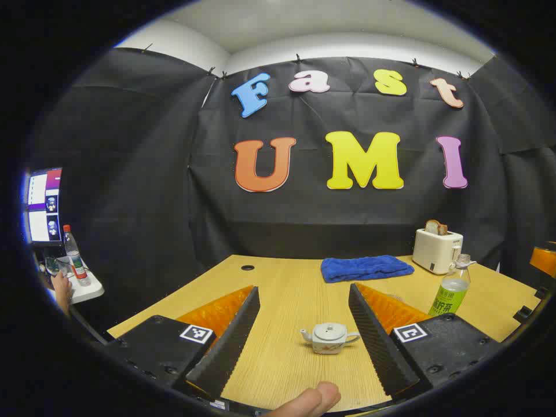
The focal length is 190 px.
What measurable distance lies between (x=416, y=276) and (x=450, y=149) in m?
0.674

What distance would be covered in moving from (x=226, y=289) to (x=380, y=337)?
53.6 centimetres

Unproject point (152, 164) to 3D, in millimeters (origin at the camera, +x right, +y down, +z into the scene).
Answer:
(-604, -236, 710)

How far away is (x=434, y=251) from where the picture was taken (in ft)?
1.480

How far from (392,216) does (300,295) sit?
0.532 metres

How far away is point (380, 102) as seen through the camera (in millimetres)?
669

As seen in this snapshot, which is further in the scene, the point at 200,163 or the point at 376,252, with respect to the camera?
the point at 200,163

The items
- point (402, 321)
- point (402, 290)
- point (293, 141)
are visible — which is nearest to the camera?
point (402, 321)

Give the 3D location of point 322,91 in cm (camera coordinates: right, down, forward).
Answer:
(20.4, -69.5, 76.2)

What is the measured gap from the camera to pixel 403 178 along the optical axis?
2.157ft

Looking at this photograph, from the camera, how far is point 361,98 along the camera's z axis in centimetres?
69.9

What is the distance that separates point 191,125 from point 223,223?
667 millimetres

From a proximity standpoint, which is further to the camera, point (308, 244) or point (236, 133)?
point (236, 133)

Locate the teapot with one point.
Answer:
(329, 337)

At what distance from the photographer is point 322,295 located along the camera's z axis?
0.462 metres

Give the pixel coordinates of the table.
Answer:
[286,289]

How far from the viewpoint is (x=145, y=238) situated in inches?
26.52

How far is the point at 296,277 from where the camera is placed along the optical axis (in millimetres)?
598

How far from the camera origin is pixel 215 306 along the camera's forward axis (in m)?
0.106
